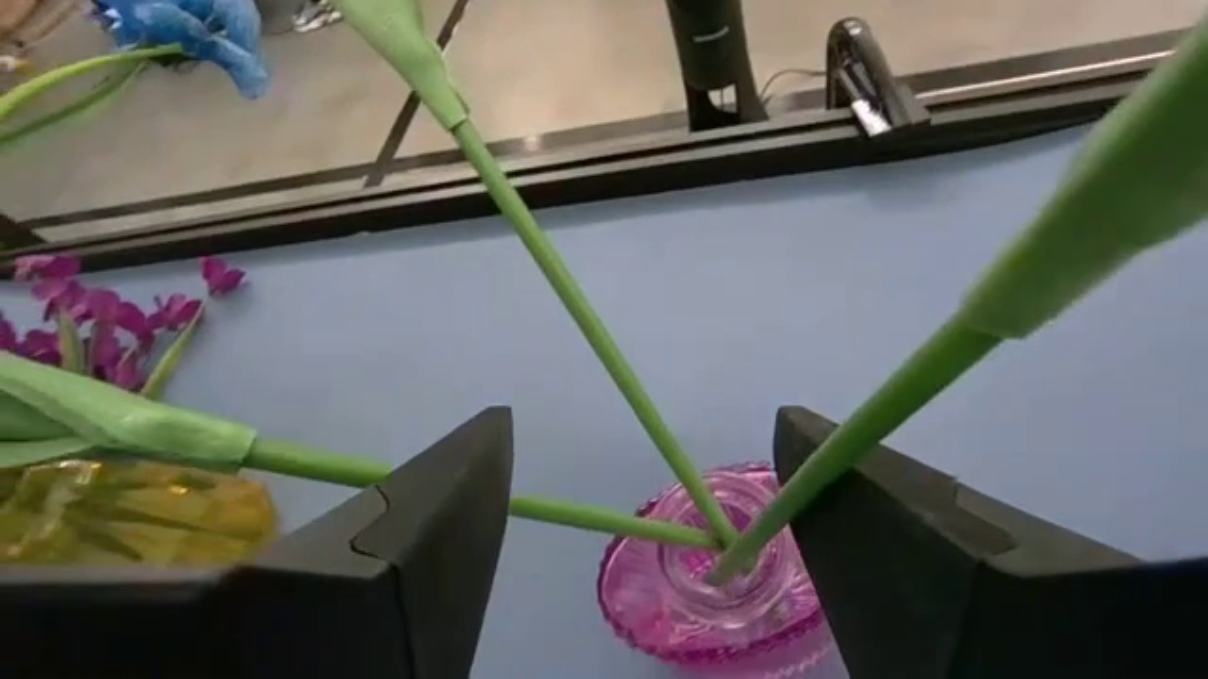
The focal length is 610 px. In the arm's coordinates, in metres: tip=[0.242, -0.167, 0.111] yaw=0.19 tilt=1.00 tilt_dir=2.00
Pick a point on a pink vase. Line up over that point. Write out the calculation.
Pink vase: pixel (740, 630)
Where the gripper would land: (713, 515)
Offset right in the image ~ 0.002 m
Offset up in the image ~ -0.025 m
Image right, in the arm's axes = (cos(yaw), sin(yaw)) = (cos(0.19), sin(0.19)) = (0.982, 0.189)
Image up, in the arm's axes = (-sin(yaw), cos(yaw)) = (-0.189, 0.982)
Move = offset right * image right + offset up * image up = 0.002 * (0.982, 0.189) + (-0.025) * (-0.189, 0.982) = (0.007, -0.024) m
New position = tip + move = (0.242, -0.167) + (0.007, -0.024) = (0.249, -0.191) m
Length of the move = sqrt(0.007**2 + (-0.024)**2) = 0.025 m
Lined up before moving (within 0.02 m)? 0.025 >= 0.02, so no
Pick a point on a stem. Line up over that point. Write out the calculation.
Stem: pixel (957, 346)
Where the gripper would land: (713, 515)
Offset right in the image ~ 0.040 m
Offset up in the image ~ -0.014 m, ignoring height (the point only appears above the landing spot because of the viewpoint)
Image right, in the arm's axes = (cos(yaw), sin(yaw)) = (cos(0.19), sin(0.19)) = (0.982, 0.189)
Image up, in the arm's axes = (-sin(yaw), cos(yaw)) = (-0.189, 0.982)
Move = offset right * image right + offset up * image up = 0.040 * (0.982, 0.189) + (-0.014) * (-0.189, 0.982) = (0.042, -0.006) m
New position = tip + move = (0.242, -0.167) + (0.042, -0.006) = (0.284, -0.173) m
Length of the move = sqrt(0.042**2 + (-0.006)**2) = 0.042 m
Lined up before moving (within 0.02 m)? 0.042 >= 0.02, so no
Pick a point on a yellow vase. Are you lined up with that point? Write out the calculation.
Yellow vase: pixel (89, 512)
Where the gripper would land: (713, 515)
Offset right in the image ~ -0.222 m
Offset up in the image ~ 0.021 m
Image right, in the arm's axes = (cos(yaw), sin(yaw)) = (cos(0.19), sin(0.19)) = (0.982, 0.189)
Image up, in the arm's axes = (-sin(yaw), cos(yaw)) = (-0.189, 0.982)
Move = offset right * image right + offset up * image up = -0.222 * (0.982, 0.189) + 0.021 * (-0.189, 0.982) = (-0.222, -0.021) m
New position = tip + move = (0.242, -0.167) + (-0.222, -0.021) = (0.020, -0.188) m
Length of the move = sqrt((-0.222)**2 + (-0.021)**2) = 0.223 m
Lined up (within 0.02 m)? 0.223 >= 0.02, so no
